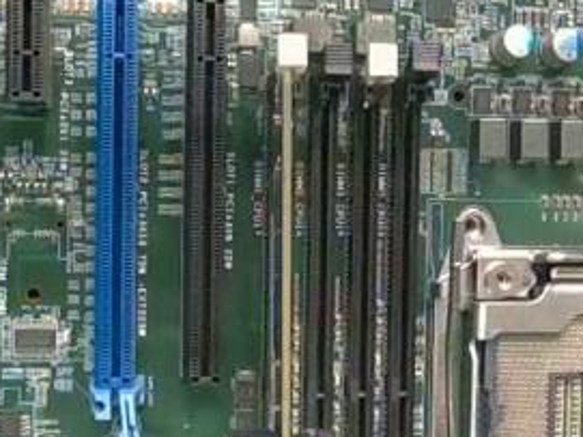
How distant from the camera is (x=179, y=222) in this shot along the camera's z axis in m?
0.20

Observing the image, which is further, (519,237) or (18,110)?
(519,237)

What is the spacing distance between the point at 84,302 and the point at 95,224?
21mm

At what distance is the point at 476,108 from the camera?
213 millimetres

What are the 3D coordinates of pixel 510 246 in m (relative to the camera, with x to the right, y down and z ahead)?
(0.055, 0.007, 0.216)

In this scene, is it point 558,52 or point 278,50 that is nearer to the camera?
point 278,50

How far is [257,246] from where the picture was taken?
8.12 inches

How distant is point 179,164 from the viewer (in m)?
0.20

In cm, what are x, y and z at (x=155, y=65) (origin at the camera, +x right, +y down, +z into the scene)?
(-3.2, -3.7, 20.0)

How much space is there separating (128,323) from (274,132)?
0.06 m

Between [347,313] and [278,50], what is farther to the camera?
[347,313]

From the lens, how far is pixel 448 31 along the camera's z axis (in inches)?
8.33

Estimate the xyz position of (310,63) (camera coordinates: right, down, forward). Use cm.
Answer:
(0.4, -3.6, 19.7)

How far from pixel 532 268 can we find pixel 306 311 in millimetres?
58

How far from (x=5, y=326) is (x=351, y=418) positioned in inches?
3.40

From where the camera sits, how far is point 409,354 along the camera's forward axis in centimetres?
21.0

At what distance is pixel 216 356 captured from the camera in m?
0.20

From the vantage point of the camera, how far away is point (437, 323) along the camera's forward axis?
213 mm

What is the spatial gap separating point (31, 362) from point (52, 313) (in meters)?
0.01

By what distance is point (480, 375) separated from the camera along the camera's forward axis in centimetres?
21.5

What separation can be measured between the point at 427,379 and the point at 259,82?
0.08m
